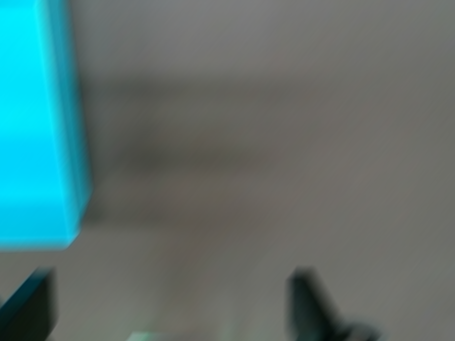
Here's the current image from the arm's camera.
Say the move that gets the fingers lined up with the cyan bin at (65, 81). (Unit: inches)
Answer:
6.1 in left, then 3.6 in up
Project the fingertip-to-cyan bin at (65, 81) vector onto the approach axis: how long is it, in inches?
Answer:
13.7 in
